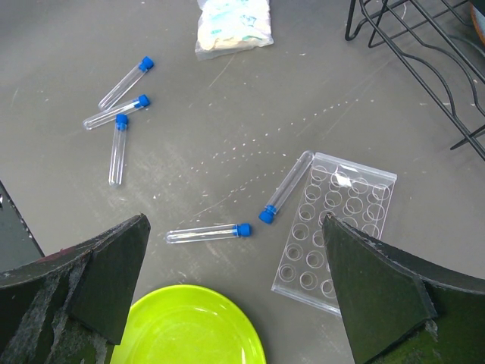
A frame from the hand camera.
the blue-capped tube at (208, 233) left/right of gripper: left
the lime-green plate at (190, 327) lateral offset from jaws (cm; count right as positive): -5
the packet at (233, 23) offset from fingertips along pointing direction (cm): 29
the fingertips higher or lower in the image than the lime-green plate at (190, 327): higher
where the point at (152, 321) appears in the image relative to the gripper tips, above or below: below
